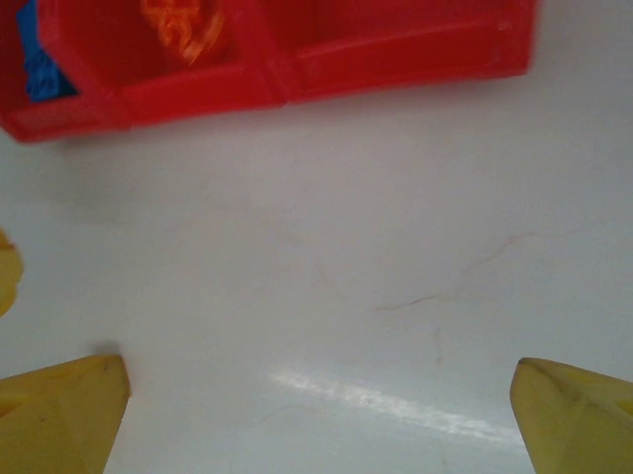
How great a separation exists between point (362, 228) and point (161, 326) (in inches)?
6.89

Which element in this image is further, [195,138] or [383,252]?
[195,138]

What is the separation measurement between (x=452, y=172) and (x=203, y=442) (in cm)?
25.4

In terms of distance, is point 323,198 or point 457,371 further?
point 323,198

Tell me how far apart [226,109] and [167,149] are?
0.270ft

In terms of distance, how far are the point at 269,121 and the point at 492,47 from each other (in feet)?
0.45

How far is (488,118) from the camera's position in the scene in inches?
7.80

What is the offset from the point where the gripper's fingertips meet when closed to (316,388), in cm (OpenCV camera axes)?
(0.0, 6.2, 15.0)

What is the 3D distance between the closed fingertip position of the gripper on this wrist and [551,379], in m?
0.05

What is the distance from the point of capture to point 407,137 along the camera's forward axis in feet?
0.70

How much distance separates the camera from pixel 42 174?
34.6cm

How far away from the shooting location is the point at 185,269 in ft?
0.93

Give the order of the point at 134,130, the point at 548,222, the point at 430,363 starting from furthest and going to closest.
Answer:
the point at 134,130 → the point at 430,363 → the point at 548,222

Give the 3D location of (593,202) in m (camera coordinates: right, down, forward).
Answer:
(0.132, -0.016, 0.181)

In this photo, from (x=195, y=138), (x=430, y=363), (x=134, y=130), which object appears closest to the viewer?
(x=430, y=363)

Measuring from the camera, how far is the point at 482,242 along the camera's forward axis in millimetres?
202

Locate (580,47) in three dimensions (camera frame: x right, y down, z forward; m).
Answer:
(0.125, -0.089, 0.181)

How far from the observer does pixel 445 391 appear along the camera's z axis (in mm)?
212

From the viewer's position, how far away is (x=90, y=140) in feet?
1.05

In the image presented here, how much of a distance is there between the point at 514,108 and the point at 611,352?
0.13m

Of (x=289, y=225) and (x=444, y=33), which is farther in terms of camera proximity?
(x=289, y=225)

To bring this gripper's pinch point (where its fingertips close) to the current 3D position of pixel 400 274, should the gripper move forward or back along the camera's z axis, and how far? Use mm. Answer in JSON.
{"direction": "forward", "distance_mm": 126}

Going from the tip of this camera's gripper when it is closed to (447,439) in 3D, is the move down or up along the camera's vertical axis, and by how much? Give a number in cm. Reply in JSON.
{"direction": "down", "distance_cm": 7.8}

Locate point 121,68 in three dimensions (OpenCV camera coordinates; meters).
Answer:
(-0.122, -0.107, 0.243)

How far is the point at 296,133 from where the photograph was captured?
243 mm

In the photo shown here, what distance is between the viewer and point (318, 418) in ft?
0.80

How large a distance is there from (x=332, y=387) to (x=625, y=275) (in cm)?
16.4
